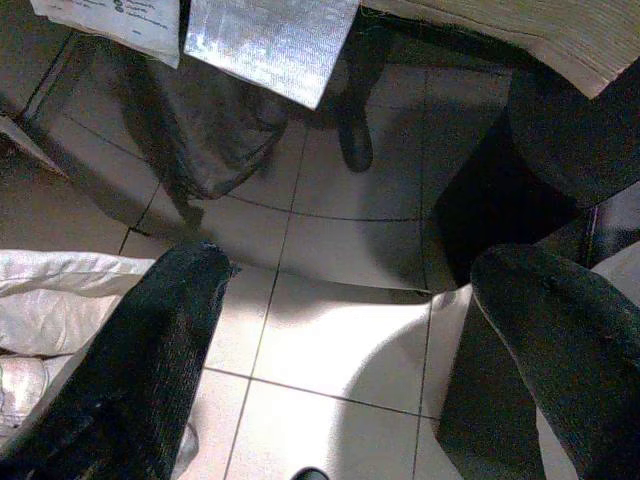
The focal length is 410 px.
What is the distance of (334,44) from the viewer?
18.4 centimetres

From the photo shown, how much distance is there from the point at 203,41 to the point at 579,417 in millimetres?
205

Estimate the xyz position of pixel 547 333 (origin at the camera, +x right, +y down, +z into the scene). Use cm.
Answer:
(4.4, 1.9, 7.5)

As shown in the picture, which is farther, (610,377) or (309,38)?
(309,38)

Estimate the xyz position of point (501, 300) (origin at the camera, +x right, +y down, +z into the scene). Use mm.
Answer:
(42, 15, 90)

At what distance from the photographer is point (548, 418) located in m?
0.078

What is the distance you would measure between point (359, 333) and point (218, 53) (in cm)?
56.6

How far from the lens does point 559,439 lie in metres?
0.075

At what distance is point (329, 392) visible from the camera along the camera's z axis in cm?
65.2

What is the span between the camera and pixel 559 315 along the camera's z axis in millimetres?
71

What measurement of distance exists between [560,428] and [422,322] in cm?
64.9

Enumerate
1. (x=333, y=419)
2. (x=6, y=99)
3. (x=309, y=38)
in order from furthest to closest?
1. (x=333, y=419)
2. (x=6, y=99)
3. (x=309, y=38)

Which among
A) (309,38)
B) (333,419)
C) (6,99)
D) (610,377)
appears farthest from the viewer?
(333,419)

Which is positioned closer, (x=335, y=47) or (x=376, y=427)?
(x=335, y=47)

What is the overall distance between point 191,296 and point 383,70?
178 mm

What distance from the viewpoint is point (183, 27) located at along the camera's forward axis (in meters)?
0.200

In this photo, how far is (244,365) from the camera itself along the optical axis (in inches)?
25.96

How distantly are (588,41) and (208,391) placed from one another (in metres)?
0.651

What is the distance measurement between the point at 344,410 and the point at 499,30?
604 mm

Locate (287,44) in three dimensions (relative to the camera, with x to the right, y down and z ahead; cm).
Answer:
(-1.4, -9.0, 18.7)

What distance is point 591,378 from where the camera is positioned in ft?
0.214

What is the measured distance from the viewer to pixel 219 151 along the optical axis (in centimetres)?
33.3

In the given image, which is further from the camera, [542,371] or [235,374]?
[235,374]
